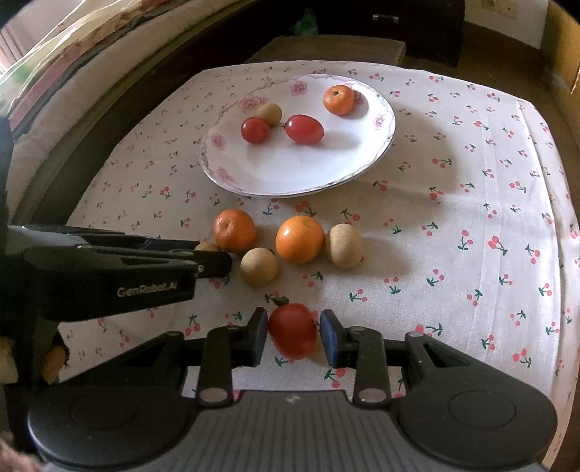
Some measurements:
Q: i need the depth for the spot at (503, 295)
Reply in plain English.
A: Depth: 6.0 inches.
Q: distance from camera to the spot at (159, 264)? Reply in plain English.
A: Looks like 4.6 inches.
Q: What's the depth to the spot at (243, 183)? Reply in plain English.
A: I'd say 9.1 inches.
Q: Based on this photo, what's the distance between the spot at (503, 295) and the spot at (158, 61)? Reply in plain English.
A: Best guess: 23.8 inches.
Q: Order the spot at (100, 310) and the spot at (221, 65) by distance to the camera: which is closest? Reply in plain English.
A: The spot at (100, 310) is closer.
Q: How far off is the spot at (206, 30) from the spot at (221, 65)? Reply in plain English.
A: roughly 3.9 inches
Q: Is distance camera to the spot at (158, 61) smaller than 40 inches? True or false?
A: true
Q: How far does the camera sit from the spot at (206, 30)? Reply in plain English.
A: Estimated at 16.4 inches.
